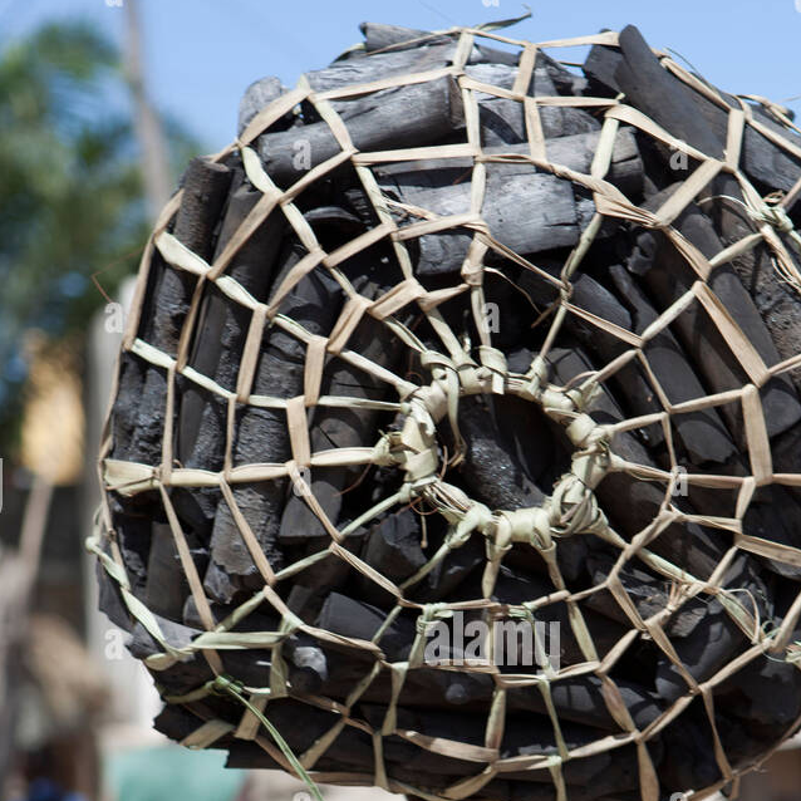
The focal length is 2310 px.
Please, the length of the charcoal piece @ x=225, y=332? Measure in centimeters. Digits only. 22.9
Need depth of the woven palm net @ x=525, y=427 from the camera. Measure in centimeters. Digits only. 188.1
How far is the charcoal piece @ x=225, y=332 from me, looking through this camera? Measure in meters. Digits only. 1.892
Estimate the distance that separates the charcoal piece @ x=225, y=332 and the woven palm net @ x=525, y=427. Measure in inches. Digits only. 10.2
